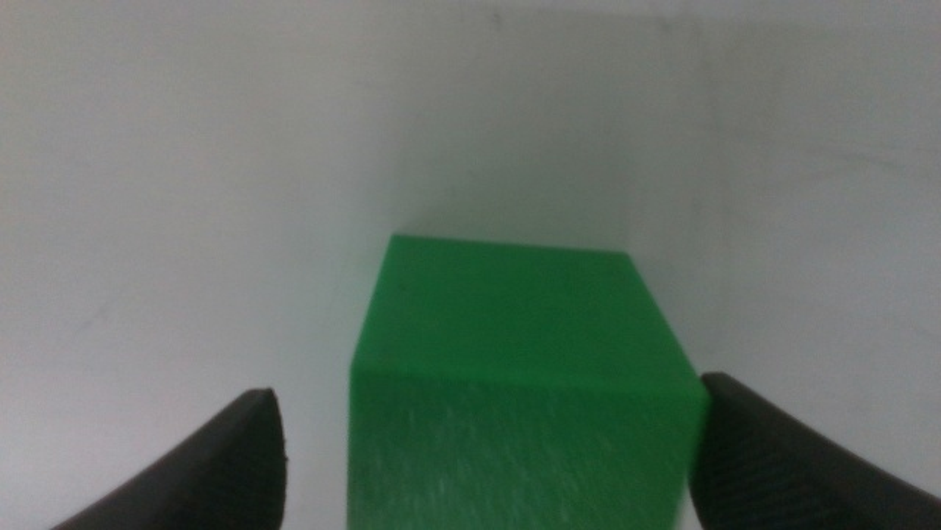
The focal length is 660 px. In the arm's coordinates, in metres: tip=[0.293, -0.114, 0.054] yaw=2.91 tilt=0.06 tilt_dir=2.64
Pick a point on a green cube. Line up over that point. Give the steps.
Green cube: at (522, 384)
Where the gripper would land: (492, 438)
Gap right in the image ≈ 0.003 m
Gap up in the image ≈ 0.021 m
Image right, in the arm's axes = (cos(yaw), sin(yaw)) = (cos(2.91), sin(2.91)) = (-0.973, 0.230)
Image up, in the arm's axes = (-sin(yaw), cos(yaw)) = (-0.230, -0.973)
Move = gap right * image right + gap up * image up = 0.003 * (-0.973, 0.230) + 0.021 * (-0.230, -0.973) = (-0.008, -0.020) m
Goal = tip + move = (0.293, -0.114) + (-0.008, -0.020) = (0.285, -0.134) m
Distance to move = sqrt((-0.008)^2 + (-0.020)^2) = 0.022 m
Lined up before moving (within 0.02 m)? 0.022 >= 0.02, so no
